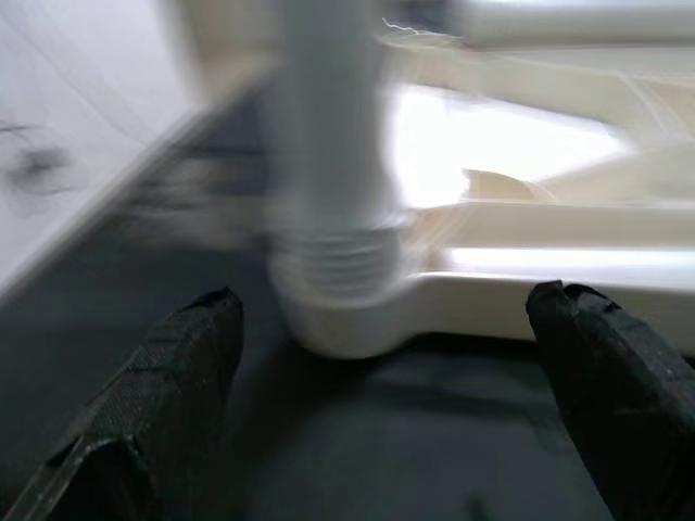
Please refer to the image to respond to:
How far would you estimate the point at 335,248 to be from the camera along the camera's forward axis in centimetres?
12.5

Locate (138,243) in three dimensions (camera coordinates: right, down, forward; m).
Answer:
(-0.113, -0.007, 0.236)

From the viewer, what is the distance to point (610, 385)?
72mm

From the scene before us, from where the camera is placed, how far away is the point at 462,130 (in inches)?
11.47

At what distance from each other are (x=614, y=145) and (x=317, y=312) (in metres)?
0.211

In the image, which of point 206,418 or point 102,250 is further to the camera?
point 102,250

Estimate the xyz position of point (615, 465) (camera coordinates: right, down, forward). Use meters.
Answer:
(0.043, 0.034, 0.071)

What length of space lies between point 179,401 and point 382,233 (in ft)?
0.245

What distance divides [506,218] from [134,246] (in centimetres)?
18.8

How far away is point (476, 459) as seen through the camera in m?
0.132

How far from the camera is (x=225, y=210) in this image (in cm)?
25.6

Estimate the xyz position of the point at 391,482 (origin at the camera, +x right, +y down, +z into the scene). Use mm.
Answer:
(13, 66, 129)

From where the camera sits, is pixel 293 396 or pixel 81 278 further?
pixel 81 278

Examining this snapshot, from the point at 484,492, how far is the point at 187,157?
28.2 centimetres

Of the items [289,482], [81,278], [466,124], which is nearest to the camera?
[289,482]

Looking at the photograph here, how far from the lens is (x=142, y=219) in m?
0.256

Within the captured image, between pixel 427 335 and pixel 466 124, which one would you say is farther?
pixel 466 124

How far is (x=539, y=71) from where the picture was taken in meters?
0.311

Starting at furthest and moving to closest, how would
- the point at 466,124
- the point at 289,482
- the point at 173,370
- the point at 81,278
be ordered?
the point at 466,124 > the point at 81,278 > the point at 289,482 > the point at 173,370

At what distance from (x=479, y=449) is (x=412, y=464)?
21 mm

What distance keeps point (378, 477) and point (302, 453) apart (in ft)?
0.082

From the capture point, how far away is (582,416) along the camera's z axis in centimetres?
8.0

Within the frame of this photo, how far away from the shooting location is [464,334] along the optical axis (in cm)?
16.9
